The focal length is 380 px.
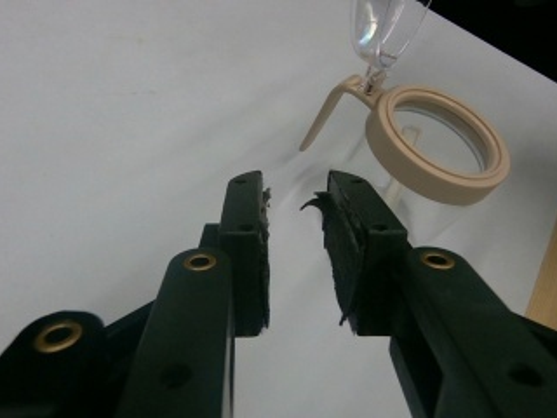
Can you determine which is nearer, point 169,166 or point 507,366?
point 507,366

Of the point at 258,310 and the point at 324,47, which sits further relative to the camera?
the point at 324,47

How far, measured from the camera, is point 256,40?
39.1 cm

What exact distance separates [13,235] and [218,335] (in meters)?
0.20

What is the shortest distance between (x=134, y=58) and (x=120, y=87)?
4.2cm

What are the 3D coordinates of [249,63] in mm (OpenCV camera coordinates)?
(-28, -140, 362)

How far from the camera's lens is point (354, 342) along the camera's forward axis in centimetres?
22.4

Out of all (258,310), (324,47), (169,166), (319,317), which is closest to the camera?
(258,310)

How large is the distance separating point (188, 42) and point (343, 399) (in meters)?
0.32

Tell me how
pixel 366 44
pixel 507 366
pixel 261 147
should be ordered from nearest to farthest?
pixel 507 366
pixel 366 44
pixel 261 147

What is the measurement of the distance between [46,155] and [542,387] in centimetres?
26.9

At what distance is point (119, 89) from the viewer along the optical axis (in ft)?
0.95

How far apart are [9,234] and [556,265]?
0.40 m

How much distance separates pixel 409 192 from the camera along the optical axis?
20.3 cm

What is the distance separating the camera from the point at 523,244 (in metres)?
0.32

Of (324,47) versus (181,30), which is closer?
(181,30)

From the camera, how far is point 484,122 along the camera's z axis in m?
0.23

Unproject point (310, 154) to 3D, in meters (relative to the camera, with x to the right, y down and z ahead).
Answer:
(0.026, -0.045, 0.310)

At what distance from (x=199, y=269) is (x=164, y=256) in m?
0.16

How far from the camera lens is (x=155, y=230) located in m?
0.23

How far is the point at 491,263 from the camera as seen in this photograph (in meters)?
0.30

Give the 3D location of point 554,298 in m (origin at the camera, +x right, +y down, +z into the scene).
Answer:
(0.211, 0.069, 0.293)

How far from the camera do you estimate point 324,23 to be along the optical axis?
458 mm
